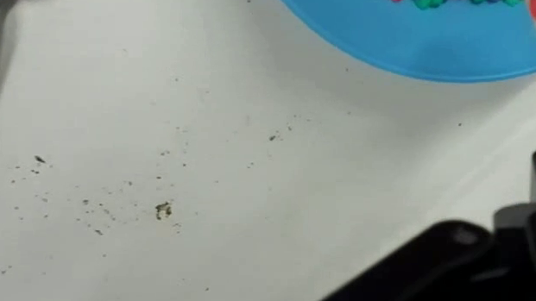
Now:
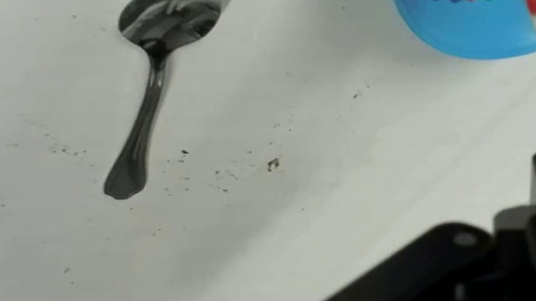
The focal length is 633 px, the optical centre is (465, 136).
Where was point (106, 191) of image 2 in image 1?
out of view
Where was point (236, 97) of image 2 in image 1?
[107, 96]
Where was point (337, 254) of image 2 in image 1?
out of view
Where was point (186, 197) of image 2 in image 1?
[44, 228]
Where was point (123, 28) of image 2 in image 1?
out of view
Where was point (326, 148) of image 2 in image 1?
[236, 206]
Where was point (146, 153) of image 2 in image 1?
out of view
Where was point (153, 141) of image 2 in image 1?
out of view
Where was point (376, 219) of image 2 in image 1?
out of view
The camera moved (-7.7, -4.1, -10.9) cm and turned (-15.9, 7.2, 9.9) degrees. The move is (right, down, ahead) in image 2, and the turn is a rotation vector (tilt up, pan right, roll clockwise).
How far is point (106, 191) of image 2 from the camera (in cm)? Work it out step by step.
Match in image 1: out of view, so can't triangulate
Estimated depth ~ 38.0 cm
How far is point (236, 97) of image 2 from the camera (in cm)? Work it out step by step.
Match in image 1: (107, 96)
Lens distortion: small
Corrected for the turn = (107, 96) rotated by (15.9, -7.2, -9.9) degrees = (-45, -19)
Disparity in x = -45 - 236 = -281 px
Pixels from centre = -45 - 465 = -510 px
Depth = (focal length * move right - pixels from centre * move ahead) / disparity = (633 * (-7.7) - (-510) * (-10.9)) / (-281) = (-4874.1 - 5559) / (-281) = -10433.1 / (-281) = 37.1 cm
